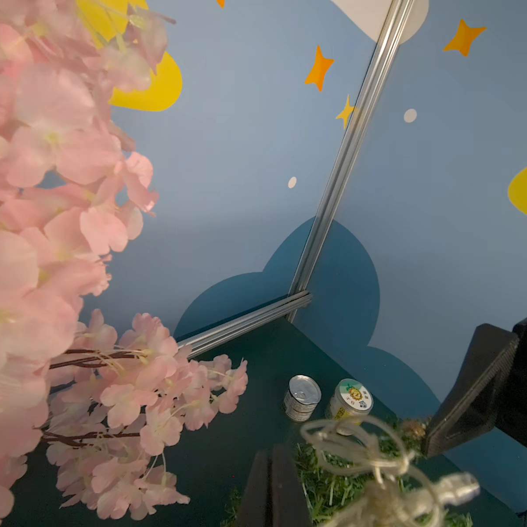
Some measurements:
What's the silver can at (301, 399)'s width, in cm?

The silver can at (301, 399) is approximately 7.0 cm in width.

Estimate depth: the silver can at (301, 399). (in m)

The silver can at (301, 399) is at a depth of 0.624 m.

